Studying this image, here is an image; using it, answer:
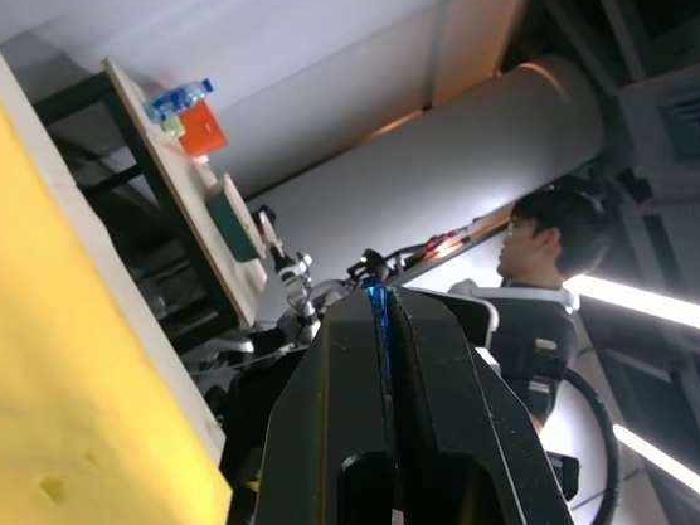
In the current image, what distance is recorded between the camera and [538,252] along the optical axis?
101.1 centimetres

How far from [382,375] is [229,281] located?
3.862 ft

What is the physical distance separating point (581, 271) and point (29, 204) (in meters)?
0.958

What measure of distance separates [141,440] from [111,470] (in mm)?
63

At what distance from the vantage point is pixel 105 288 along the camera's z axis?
485 millimetres

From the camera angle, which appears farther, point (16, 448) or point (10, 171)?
point (10, 171)

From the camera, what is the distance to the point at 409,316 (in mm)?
80

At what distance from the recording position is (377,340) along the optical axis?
0.247 ft

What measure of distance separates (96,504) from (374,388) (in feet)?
1.035

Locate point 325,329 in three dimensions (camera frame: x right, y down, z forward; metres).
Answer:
(-0.004, 0.011, 0.078)

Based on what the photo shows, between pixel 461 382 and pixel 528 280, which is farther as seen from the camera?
pixel 528 280

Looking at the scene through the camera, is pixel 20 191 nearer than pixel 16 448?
No

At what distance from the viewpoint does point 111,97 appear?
1085mm

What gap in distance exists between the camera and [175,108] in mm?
1233

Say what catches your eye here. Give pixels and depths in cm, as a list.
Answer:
- person [545, 247]: 100.5 cm

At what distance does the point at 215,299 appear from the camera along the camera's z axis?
3.791ft

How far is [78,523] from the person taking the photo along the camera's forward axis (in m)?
0.278

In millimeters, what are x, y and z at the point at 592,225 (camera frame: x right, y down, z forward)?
(476, -71, 986)
